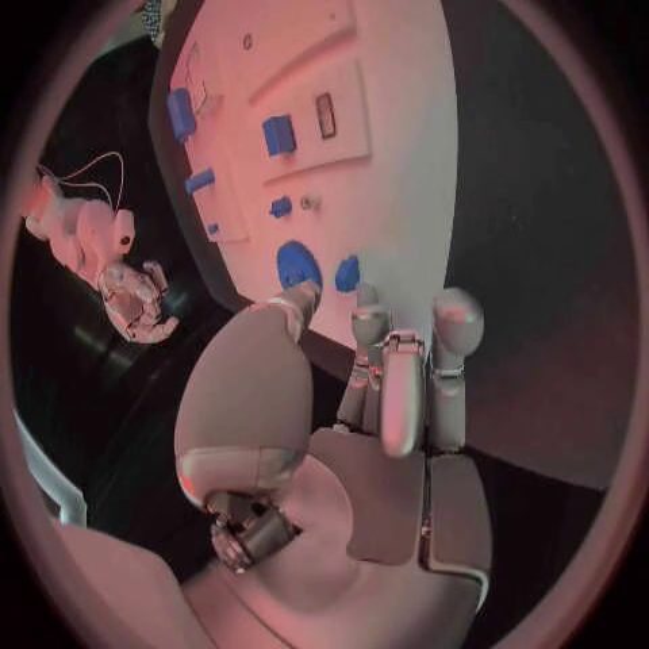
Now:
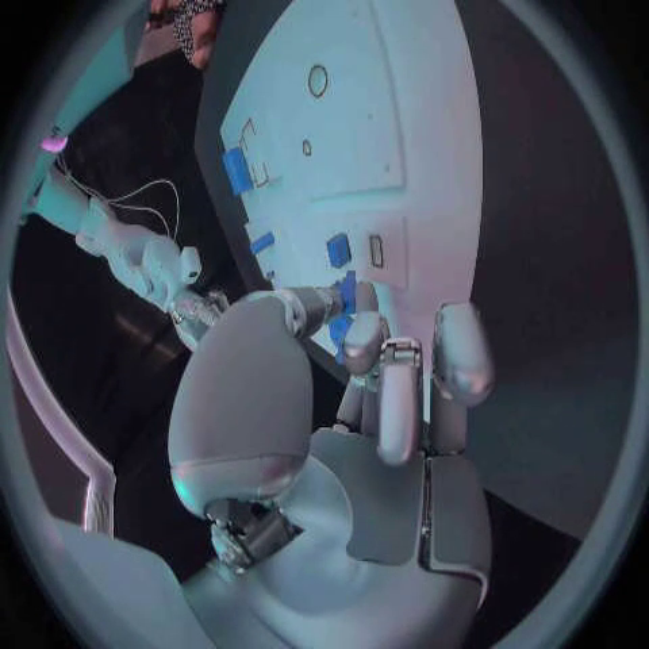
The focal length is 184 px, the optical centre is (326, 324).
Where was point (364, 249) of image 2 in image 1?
[311, 123]
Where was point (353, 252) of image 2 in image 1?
[298, 134]
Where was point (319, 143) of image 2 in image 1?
[260, 29]
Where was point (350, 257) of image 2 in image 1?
[295, 144]
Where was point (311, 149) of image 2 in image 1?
[252, 40]
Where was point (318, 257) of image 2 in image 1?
[259, 170]
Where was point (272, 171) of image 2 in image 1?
[212, 86]
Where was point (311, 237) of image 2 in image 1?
[251, 147]
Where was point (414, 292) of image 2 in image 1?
[381, 161]
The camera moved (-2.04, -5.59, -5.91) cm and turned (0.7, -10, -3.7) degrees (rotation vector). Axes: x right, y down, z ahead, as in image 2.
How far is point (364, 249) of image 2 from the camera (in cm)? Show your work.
Match in image 1: (311, 123)
Lens distortion: too large to triangulate
Estimated depth ≈ 15.7 cm
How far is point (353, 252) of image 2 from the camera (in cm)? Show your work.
Match in image 1: (298, 134)
Lens distortion: too large to triangulate
Estimated depth ≈ 16.8 cm
